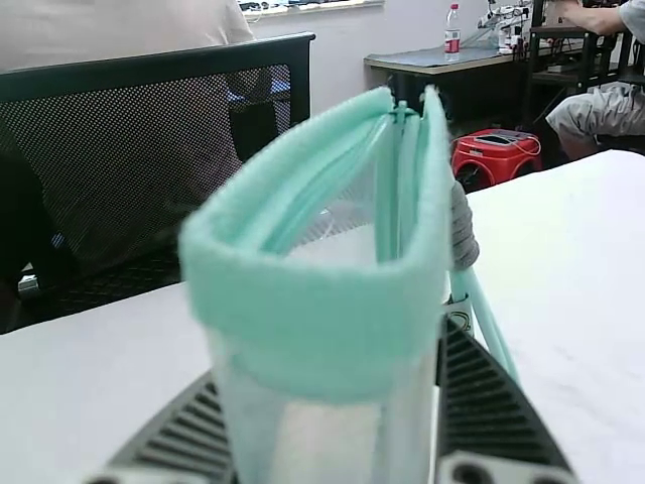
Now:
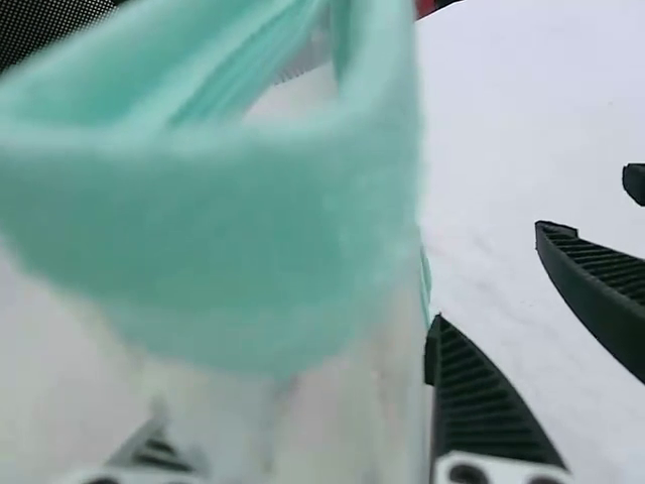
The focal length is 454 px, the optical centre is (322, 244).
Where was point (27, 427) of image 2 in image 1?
hidden
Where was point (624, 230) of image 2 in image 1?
out of view
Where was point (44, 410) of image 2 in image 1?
hidden
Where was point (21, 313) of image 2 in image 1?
[160, 360]
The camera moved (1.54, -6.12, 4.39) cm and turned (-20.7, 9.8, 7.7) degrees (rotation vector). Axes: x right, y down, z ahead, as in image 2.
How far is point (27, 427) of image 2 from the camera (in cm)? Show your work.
In image 1: hidden, so can't triangulate
Estimated depth ~ 24.9 cm
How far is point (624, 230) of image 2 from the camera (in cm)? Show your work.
In image 1: out of view, so can't triangulate
Estimated depth ~ 28.2 cm
